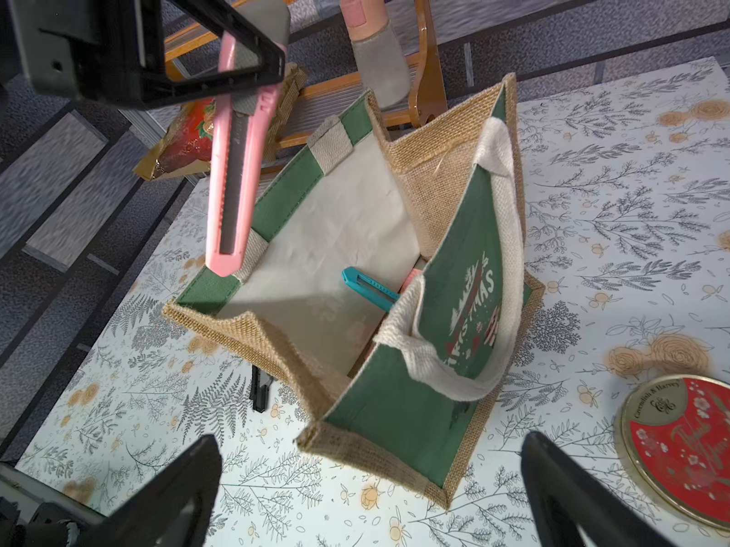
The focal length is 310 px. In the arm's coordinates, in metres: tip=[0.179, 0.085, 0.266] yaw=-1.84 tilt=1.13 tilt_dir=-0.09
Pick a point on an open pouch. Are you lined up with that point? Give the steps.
Open pouch: at (398, 426)
Where the gripper would land if it went straight down: (467, 497)
Gap right in the image ≈ -0.017 m
Gap up in the image ≈ 0.027 m
Image right, in the arm's axes = (cos(yaw), sin(yaw)) = (cos(-1.84), sin(-1.84)) = (-0.266, -0.964)
Image up, in the arm's axes = (-sin(yaw), cos(yaw)) = (0.964, -0.266)
Move = gap right × image right + gap up × image up = -0.017 × (-0.266, -0.964) + 0.027 × (0.964, -0.266) = (0.031, 0.009) m
Goal = tip + move = (0.179, 0.085) + (0.031, 0.009) = (0.210, 0.094) m
Distance to move = √(0.031² + 0.009²) = 0.032 m
Lined up (within 0.02 m)? 0.032 ≥ 0.02, so no
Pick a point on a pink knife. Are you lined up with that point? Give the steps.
Pink knife: at (236, 179)
Where the gripper would land if it went straight down: (467, 497)
Gap right in the image ≈ -0.085 m
Gap up in the image ≈ 0.146 m
Image right, in the arm's axes = (cos(yaw), sin(yaw)) = (cos(-1.84), sin(-1.84)) = (-0.266, -0.964)
Image up, in the arm's axes = (-sin(yaw), cos(yaw)) = (0.964, -0.266)
Move = gap right × image right + gap up × image up = -0.085 × (-0.266, -0.964) + 0.146 × (0.964, -0.266) = (0.163, 0.043) m
Goal = tip + move = (0.179, 0.085) + (0.163, 0.043) = (0.342, 0.128) m
Distance to move = √(0.163² + 0.043²) = 0.169 m
Lined up (within 0.02 m)? 0.169 ≥ 0.02, so no
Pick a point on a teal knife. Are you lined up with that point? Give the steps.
Teal knife: at (367, 286)
Where the gripper would land if it went straight down: (467, 497)
Gap right in the image ≈ -0.062 m
Gap up in the image ≈ 0.177 m
Image right, in the arm's axes = (cos(yaw), sin(yaw)) = (cos(-1.84), sin(-1.84)) = (-0.266, -0.964)
Image up, in the arm's axes = (-sin(yaw), cos(yaw)) = (0.964, -0.266)
Move = gap right × image right + gap up × image up = -0.062 × (-0.266, -0.964) + 0.177 × (0.964, -0.266) = (0.187, 0.013) m
Goal = tip + move = (0.179, 0.085) + (0.187, 0.013) = (0.366, 0.098) m
Distance to move = √(0.187² + 0.013²) = 0.187 m
Lined up (within 0.02 m)? 0.187 ≥ 0.02, so no
